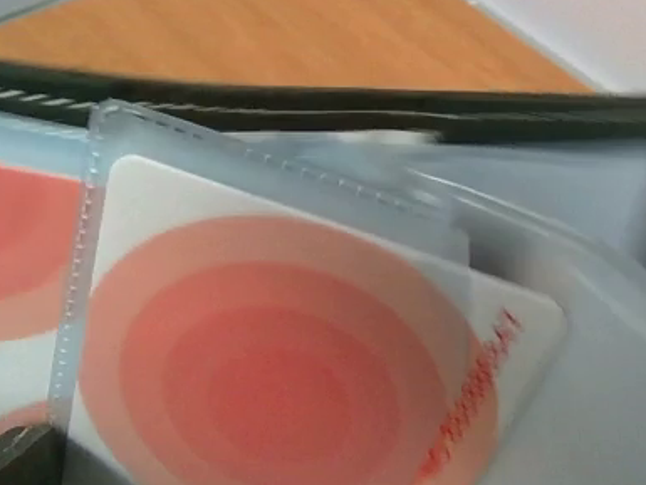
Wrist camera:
closer to viewer pixel (281, 15) vs pixel (123, 475): pixel (123, 475)
pixel (89, 314) depth: 8.1 centimetres
distance between pixel (281, 15) and pixel (287, 366): 60.6 centimetres
pixel (118, 198) distance from viewpoint: 7.4 centimetres
pixel (10, 408) distance to camera: 9.0 centimetres
